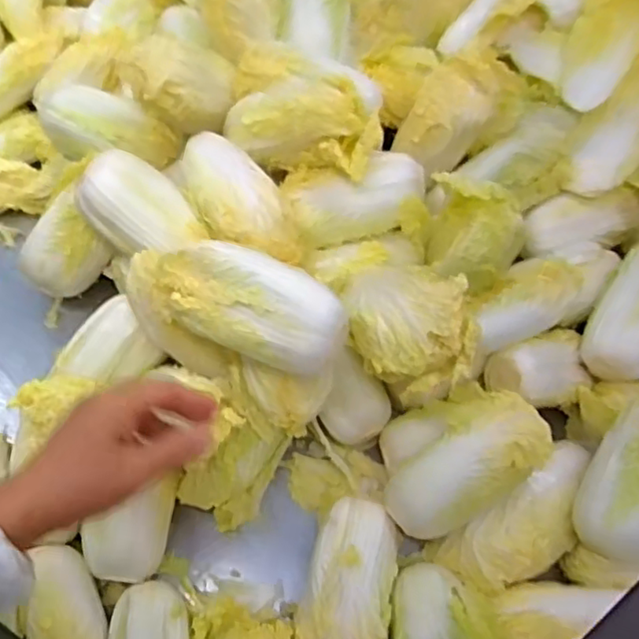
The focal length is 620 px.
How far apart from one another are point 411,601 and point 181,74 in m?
0.475

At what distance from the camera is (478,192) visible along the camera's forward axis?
0.528 metres

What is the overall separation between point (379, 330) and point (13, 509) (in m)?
0.282

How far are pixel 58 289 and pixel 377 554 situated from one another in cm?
38.8

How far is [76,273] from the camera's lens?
596 mm

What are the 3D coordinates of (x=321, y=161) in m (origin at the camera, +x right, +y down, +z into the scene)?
(-0.002, -0.125, 0.578)

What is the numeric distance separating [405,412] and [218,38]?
1.393 feet

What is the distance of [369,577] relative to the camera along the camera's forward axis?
44.9cm

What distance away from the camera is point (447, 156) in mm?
620

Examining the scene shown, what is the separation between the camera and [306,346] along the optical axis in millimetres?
443

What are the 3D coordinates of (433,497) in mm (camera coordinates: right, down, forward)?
(88, 143, 471)

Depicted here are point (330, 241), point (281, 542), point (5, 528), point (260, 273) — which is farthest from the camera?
point (330, 241)

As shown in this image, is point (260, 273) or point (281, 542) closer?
point (260, 273)

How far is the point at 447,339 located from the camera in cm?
46.6

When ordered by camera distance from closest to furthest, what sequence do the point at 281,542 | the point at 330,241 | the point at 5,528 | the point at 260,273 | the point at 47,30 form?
1. the point at 5,528
2. the point at 260,273
3. the point at 281,542
4. the point at 330,241
5. the point at 47,30

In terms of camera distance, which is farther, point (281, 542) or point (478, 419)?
point (281, 542)

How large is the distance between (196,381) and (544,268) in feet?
1.013

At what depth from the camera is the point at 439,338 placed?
1.531 ft

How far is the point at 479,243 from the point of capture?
52.7cm

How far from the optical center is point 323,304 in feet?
1.446

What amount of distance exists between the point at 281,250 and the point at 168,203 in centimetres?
10.3

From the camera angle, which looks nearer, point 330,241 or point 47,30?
point 330,241

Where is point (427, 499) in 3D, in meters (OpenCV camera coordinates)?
(0.084, 0.145, 0.473)
